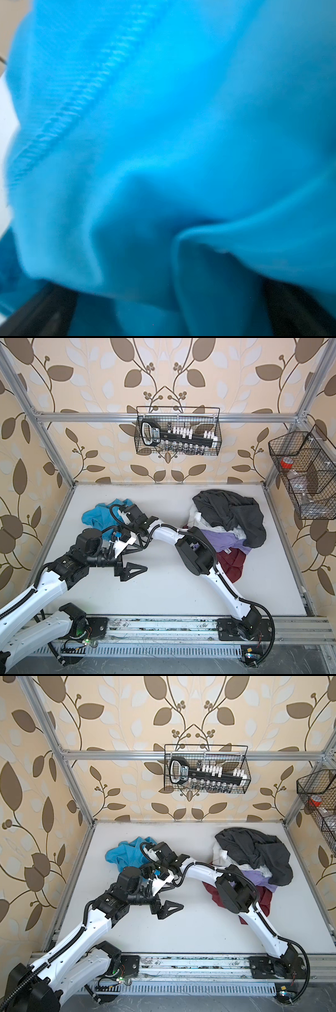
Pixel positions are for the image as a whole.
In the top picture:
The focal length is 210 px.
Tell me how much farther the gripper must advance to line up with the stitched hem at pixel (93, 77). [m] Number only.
0.011
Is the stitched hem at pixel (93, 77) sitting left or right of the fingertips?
left
